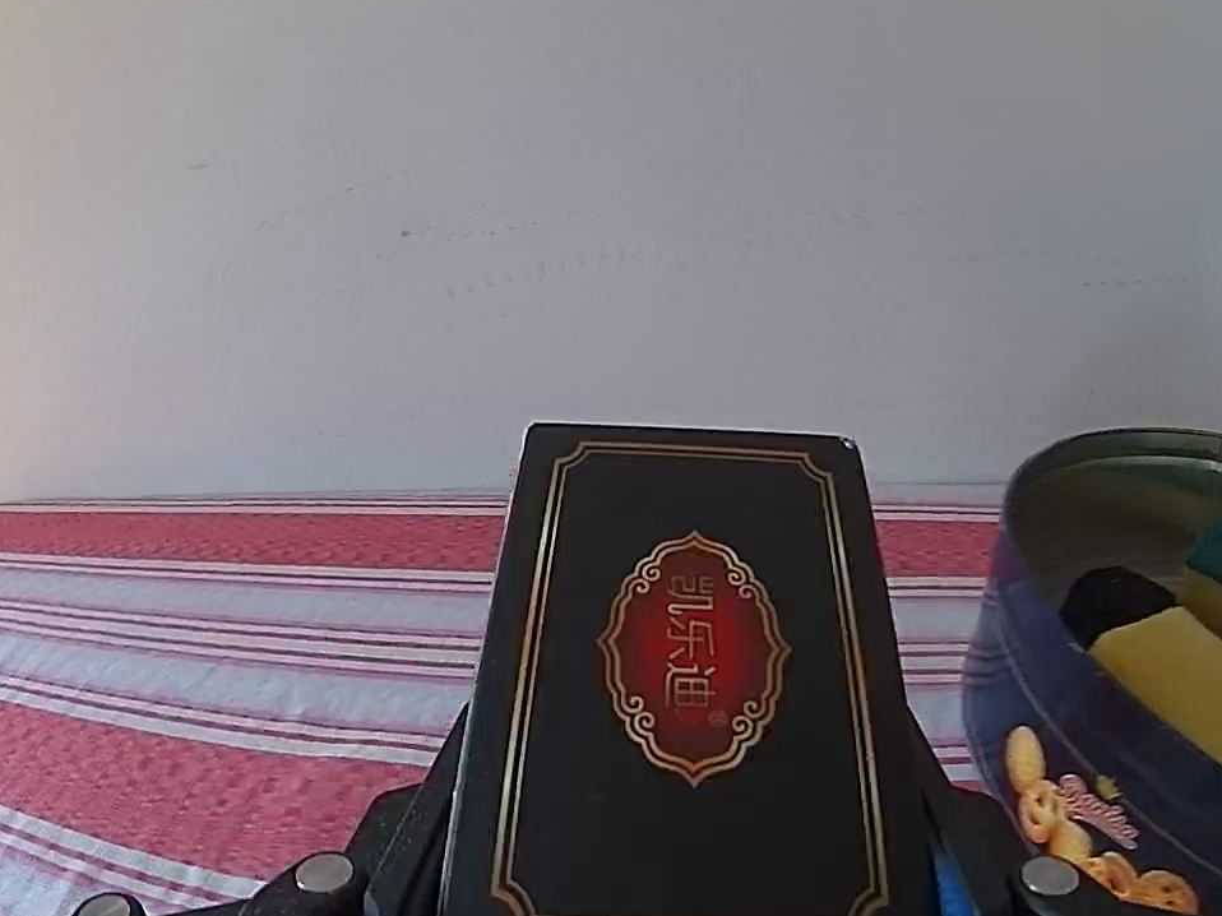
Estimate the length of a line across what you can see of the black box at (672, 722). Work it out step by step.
Physical size ≈ 5.5 cm
Edge pixels: (470, 713), (910, 733)
Apparent size = sqrt((910 - 470)^2 + (733 - 713)^2) = 440 px
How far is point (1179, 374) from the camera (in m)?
0.38
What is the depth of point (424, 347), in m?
0.37
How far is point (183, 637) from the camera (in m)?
0.28
